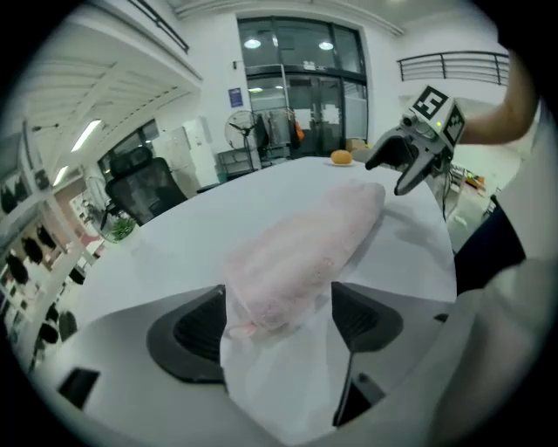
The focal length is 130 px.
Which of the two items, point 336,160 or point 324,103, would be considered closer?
point 336,160

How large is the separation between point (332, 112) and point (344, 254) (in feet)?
14.320

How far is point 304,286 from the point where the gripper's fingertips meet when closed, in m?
0.027

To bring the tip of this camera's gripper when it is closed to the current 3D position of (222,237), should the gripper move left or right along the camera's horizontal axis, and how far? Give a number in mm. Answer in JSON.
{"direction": "left", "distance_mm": 117}

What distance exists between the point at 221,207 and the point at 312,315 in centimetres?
32.6

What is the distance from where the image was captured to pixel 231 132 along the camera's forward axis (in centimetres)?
255.1

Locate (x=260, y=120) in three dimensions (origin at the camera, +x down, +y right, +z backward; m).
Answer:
(-2.383, -0.445, -2.588)

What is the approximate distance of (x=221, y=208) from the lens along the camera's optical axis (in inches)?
13.30

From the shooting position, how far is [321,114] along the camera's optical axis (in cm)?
289.5

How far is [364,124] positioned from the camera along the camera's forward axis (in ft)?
10.240

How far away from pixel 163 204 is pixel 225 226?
93.3 centimetres

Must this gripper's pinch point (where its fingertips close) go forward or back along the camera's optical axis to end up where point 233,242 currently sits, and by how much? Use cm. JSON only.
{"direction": "forward", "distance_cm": 11.5}

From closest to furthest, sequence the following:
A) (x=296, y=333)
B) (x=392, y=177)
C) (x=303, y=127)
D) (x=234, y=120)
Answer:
(x=296, y=333)
(x=392, y=177)
(x=234, y=120)
(x=303, y=127)

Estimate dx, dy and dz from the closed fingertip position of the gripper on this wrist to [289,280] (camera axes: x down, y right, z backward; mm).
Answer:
(3, 1, -11)

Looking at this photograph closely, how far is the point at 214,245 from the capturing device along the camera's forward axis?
223 mm

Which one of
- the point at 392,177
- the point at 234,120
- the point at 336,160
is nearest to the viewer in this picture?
the point at 392,177

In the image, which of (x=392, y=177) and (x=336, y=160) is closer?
(x=392, y=177)

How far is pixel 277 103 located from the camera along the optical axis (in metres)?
2.616

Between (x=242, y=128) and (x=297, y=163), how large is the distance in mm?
2183

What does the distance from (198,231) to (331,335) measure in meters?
0.298

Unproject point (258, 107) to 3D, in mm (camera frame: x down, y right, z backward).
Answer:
(-2811, -511, -2597)

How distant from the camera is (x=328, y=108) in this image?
9.241ft

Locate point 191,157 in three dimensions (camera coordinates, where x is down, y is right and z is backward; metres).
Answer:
(-1.472, -1.997, -2.478)

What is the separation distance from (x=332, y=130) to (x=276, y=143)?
68.86 inches

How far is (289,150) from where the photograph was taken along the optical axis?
332.7 cm

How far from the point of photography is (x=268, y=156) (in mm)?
3291

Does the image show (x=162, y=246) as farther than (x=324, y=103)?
No
